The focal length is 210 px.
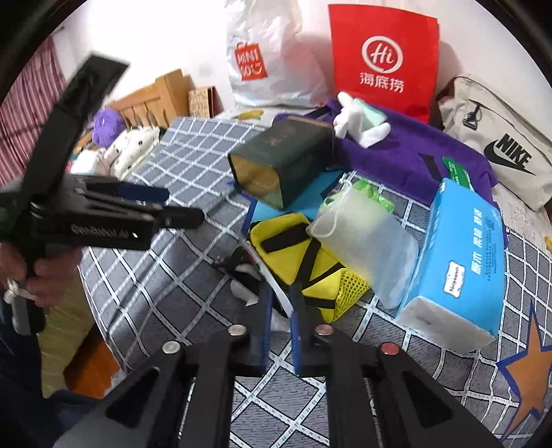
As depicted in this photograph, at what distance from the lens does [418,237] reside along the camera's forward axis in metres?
0.203

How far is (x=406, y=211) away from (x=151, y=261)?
312 millimetres

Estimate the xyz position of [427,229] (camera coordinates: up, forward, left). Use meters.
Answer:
(0.005, 0.186, -0.156)

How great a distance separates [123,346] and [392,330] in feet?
0.879

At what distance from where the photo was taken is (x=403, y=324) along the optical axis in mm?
146

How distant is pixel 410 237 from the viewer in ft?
0.642

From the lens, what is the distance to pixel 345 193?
197 millimetres

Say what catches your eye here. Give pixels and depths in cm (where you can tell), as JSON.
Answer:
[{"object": "clear drawstring bag", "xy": [362, 238]}, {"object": "wooden headboard", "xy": [155, 97], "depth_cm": 77.0}, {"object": "yellow mesh pouch", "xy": [293, 252]}, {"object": "blue tissue pack", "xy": [462, 255], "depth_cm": 12.0}]

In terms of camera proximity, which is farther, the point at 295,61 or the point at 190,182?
the point at 295,61

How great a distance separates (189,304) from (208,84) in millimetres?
905

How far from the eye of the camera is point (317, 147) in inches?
9.25

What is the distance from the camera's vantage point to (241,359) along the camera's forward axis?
0.067 metres

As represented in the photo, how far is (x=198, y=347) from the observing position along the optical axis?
0.070 m

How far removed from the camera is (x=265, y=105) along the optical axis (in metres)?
0.466

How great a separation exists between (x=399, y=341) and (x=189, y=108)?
3.506 ft

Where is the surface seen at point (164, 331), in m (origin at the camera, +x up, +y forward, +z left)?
(-0.092, 0.165, 0.110)

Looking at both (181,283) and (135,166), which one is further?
(135,166)

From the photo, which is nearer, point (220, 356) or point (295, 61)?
point (220, 356)
